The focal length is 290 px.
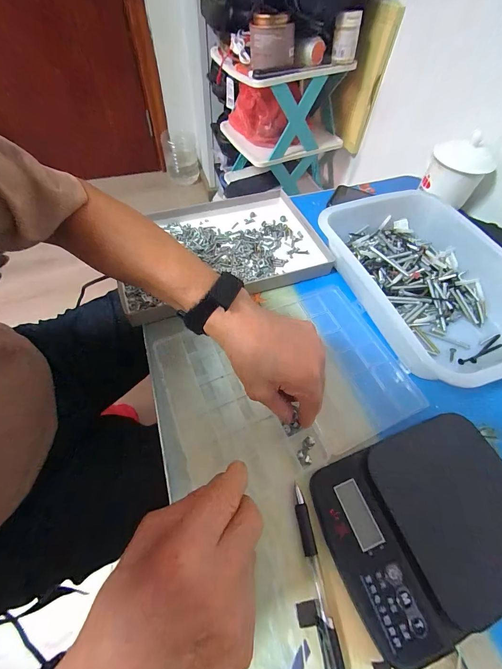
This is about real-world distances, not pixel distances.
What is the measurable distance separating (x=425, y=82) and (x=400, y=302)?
61.3cm

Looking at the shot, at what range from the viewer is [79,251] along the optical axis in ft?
0.945

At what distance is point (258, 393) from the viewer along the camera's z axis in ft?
0.876

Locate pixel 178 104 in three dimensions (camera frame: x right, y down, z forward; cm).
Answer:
(-31.6, -102.6, 118.8)

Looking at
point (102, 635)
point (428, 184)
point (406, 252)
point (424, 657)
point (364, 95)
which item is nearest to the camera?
point (102, 635)

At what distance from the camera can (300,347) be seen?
25.1 centimetres

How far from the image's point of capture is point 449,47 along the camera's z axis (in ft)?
1.756

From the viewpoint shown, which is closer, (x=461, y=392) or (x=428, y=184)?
(x=461, y=392)

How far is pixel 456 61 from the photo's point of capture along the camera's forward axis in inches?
21.81

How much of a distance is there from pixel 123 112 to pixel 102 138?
16.6 centimetres

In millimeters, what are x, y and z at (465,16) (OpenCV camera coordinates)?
(411, -611, 491)

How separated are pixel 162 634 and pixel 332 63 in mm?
829

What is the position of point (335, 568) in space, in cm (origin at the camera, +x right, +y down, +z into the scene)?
(7.1, 18.8, 25.9)

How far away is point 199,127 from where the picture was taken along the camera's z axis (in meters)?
1.189

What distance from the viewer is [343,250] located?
371 mm

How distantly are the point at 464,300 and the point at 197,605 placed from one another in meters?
0.442

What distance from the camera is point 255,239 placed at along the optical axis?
0.449m

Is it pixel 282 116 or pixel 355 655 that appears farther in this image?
pixel 282 116

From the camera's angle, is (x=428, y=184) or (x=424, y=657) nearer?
(x=424, y=657)

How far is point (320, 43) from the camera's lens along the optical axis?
20.58 inches

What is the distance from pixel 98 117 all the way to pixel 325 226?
1337 millimetres

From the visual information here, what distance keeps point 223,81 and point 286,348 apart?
900mm

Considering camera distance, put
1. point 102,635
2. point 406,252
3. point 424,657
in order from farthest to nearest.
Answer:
point 406,252
point 424,657
point 102,635
